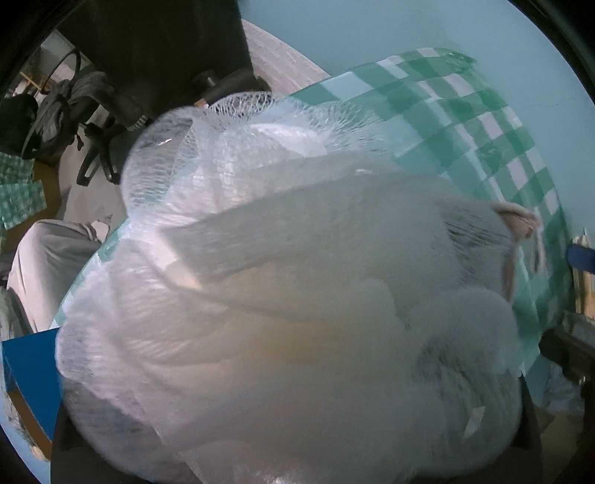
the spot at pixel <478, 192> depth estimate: 147 mm
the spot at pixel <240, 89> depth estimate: 719 mm
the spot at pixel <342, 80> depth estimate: 151 mm
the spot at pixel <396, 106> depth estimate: 150 mm
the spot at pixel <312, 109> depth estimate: 151 mm
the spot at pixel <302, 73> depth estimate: 546 mm
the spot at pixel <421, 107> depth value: 150 mm
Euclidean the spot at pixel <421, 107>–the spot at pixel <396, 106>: 27 mm
